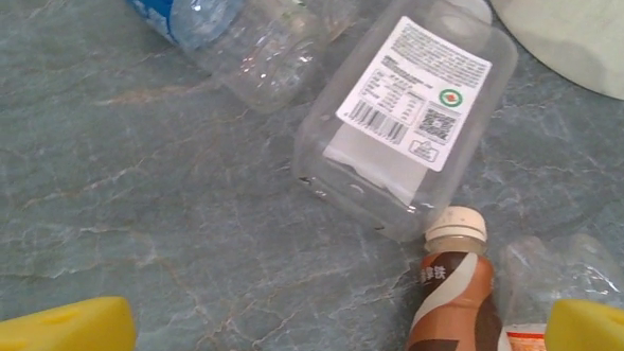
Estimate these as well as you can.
Taking max over x of the image's centre point and the flat white-labelled bottle at pixel 408,110, which would be picked, the object or the centre? Answer: the object
If the robot was trying to centre the flat white-labelled bottle at pixel 408,110, did its aim overshoot to the left? Answer: yes
